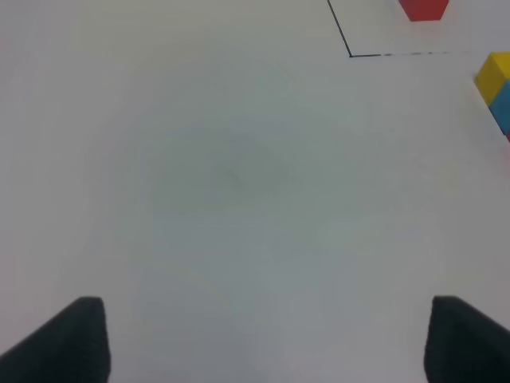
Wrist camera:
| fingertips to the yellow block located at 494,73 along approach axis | 0.366 metres. |
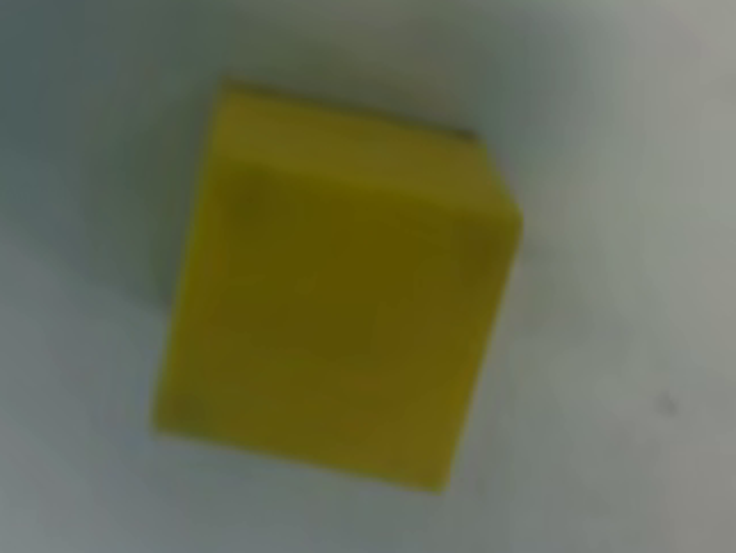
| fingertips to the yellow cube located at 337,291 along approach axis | 0.030 metres. |
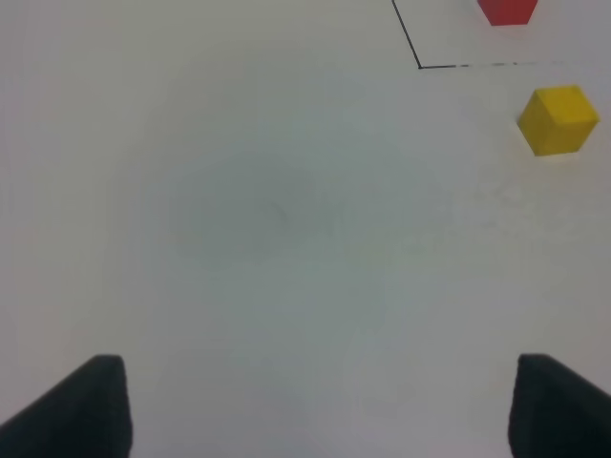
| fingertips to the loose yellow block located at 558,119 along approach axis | 0.326 metres. |
